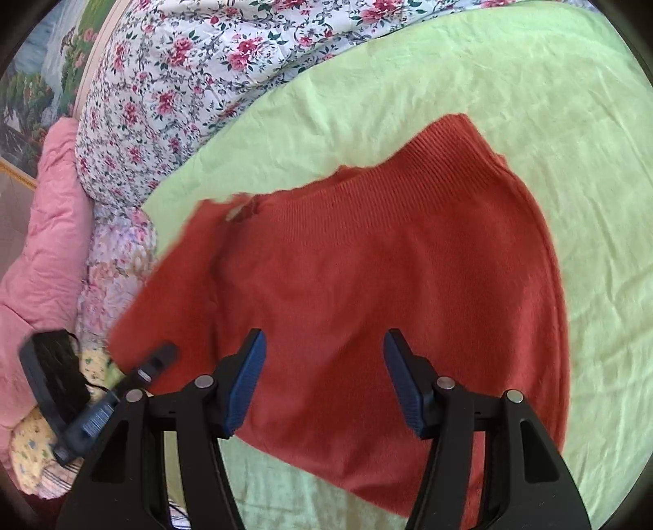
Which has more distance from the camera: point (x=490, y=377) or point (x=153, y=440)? Point (x=490, y=377), it's more distant.
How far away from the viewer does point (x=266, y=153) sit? Approximately 327 mm.
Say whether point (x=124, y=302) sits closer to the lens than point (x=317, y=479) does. no
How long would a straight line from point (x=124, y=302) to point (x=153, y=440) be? Best guess: 648 mm.
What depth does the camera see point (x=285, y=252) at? I'd estimate 260 mm.
